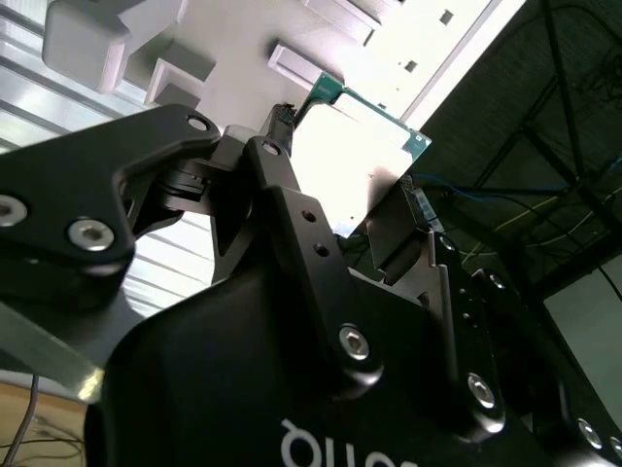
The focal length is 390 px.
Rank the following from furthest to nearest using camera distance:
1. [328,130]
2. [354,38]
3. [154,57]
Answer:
[154,57] > [354,38] > [328,130]

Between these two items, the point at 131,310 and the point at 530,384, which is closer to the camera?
the point at 131,310

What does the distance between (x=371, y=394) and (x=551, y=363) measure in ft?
0.202

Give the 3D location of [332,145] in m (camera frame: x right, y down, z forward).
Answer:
(0.009, -0.031, 0.138)

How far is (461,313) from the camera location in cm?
9.3

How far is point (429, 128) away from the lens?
119.1cm

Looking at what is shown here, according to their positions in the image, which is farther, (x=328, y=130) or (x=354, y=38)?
(x=354, y=38)

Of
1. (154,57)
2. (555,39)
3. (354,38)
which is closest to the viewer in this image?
(354,38)

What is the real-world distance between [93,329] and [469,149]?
4.347 ft

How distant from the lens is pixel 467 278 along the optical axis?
11.0 cm

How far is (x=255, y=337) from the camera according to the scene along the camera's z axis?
0.069m

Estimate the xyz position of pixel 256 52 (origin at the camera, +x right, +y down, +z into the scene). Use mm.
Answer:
(-40, -135, 287)

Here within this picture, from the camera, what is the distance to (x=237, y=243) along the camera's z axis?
102mm

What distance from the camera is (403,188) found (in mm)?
146

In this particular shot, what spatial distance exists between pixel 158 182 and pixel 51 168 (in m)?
0.033

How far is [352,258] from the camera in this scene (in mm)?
1566

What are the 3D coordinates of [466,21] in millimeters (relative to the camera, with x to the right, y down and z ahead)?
(115, -153, 278)

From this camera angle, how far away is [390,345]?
8.3 cm

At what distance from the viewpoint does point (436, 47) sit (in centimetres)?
29.0

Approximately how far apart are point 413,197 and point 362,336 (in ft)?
0.293

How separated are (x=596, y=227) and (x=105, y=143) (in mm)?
1755

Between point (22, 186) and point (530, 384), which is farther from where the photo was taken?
point (530, 384)

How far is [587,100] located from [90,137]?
4.653 ft
